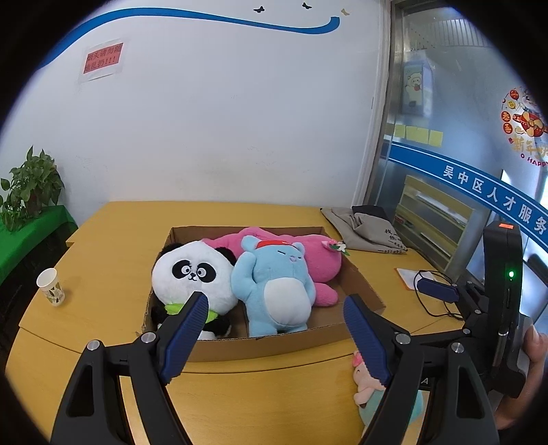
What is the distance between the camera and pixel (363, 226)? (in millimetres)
Approximately 757 millimetres

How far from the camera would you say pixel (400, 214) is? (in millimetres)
Approximately 929 millimetres

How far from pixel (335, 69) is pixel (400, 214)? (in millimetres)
Approximately 792 millimetres

